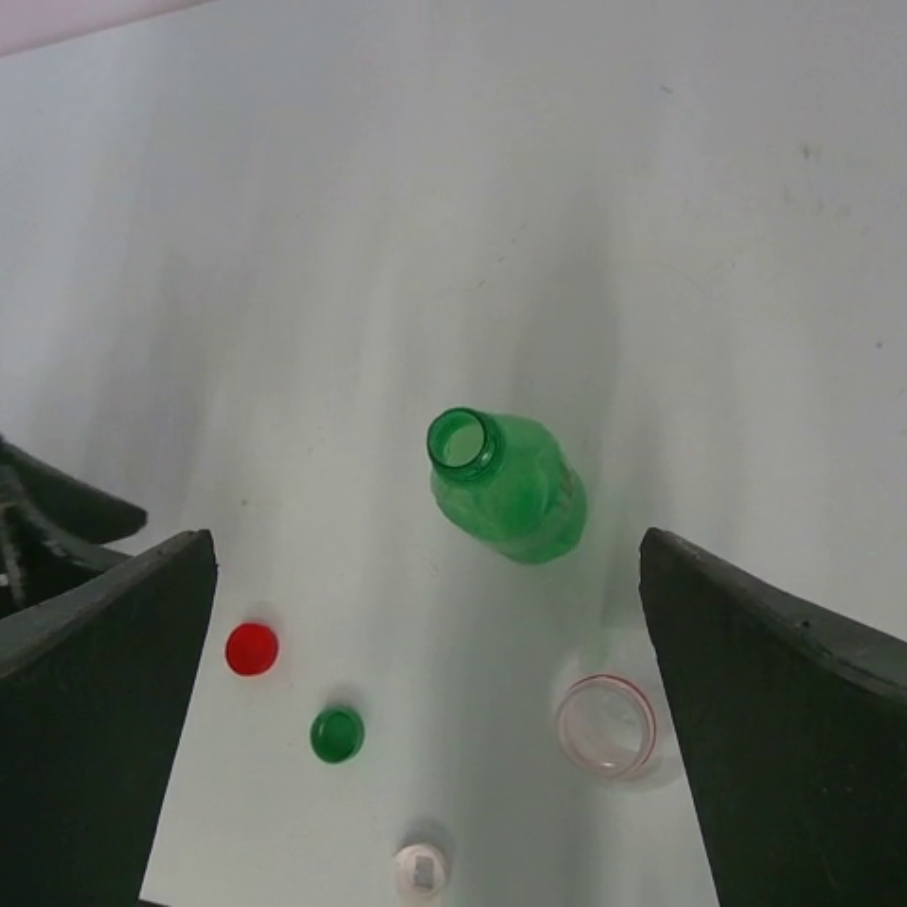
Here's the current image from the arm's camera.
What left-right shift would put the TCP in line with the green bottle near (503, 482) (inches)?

That's 1.2 in right.

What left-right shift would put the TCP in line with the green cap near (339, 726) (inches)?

That's 2.1 in left.

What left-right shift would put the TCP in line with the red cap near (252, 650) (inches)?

That's 4.3 in left.

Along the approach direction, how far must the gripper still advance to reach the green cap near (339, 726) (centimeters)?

6.9 cm more.

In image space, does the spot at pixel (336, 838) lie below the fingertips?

Yes.

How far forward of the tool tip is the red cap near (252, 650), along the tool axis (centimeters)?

11.7 cm from the fingertips.

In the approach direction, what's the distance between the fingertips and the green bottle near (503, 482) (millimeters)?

The green bottle near (503, 482) is 100 mm ahead.

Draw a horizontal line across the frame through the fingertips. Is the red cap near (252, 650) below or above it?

The red cap near (252, 650) appears below the fingertips in the frame.

